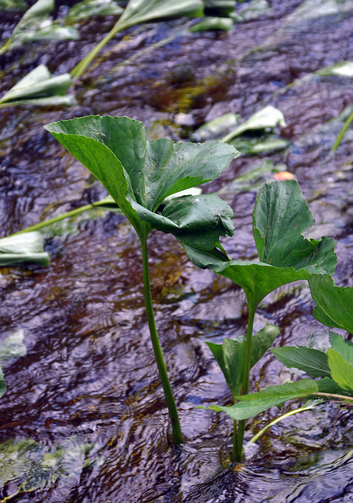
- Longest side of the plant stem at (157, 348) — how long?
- ~28.0 cm.
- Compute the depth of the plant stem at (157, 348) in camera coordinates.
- ~104.3 cm.
